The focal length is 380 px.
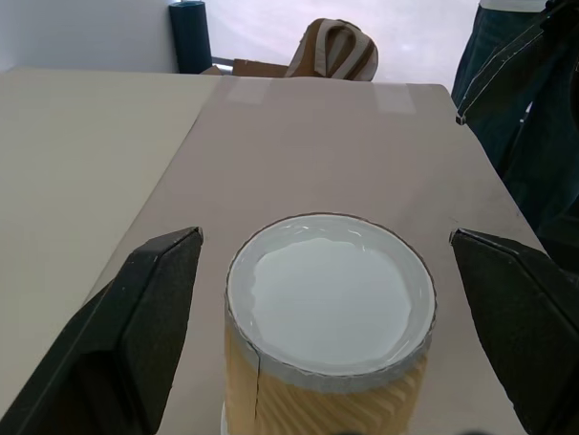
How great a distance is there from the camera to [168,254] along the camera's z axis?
82 mm

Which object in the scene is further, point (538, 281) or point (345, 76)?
point (345, 76)

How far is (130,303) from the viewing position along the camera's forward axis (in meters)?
0.065

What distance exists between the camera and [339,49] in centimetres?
117.2

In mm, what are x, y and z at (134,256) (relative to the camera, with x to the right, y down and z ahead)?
(-32, 8, 79)

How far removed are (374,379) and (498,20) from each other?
947 millimetres

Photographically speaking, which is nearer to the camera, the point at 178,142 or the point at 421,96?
the point at 178,142

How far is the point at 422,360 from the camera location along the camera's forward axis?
85 mm

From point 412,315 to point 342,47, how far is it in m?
1.222

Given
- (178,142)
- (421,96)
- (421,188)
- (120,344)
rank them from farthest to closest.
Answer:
(421,96) > (178,142) > (421,188) > (120,344)

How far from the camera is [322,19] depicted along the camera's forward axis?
117.5 centimetres

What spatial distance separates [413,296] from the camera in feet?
0.311

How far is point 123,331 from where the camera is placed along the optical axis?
61 mm

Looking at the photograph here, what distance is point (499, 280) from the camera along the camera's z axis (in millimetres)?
80

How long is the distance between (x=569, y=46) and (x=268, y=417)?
0.211 m

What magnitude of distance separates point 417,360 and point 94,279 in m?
0.298

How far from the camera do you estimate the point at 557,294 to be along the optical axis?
0.215 feet

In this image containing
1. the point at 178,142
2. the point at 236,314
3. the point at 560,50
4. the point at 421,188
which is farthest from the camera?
the point at 178,142

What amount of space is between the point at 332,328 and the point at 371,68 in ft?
4.001

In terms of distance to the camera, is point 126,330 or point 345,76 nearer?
point 126,330

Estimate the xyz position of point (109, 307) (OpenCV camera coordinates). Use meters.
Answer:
(-0.031, 0.016, 0.065)

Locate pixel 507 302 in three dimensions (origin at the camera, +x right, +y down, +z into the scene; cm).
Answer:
(4.5, 1.8, 7.7)

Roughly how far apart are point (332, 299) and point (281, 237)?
0.022m
